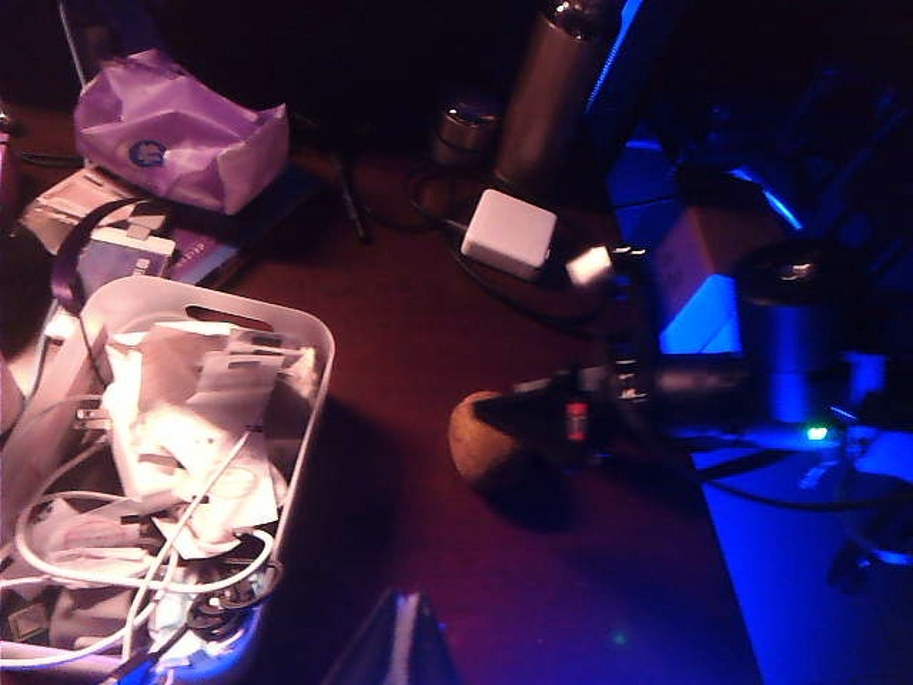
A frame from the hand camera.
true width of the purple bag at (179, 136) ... 0.094 m
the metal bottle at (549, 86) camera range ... 0.594 m
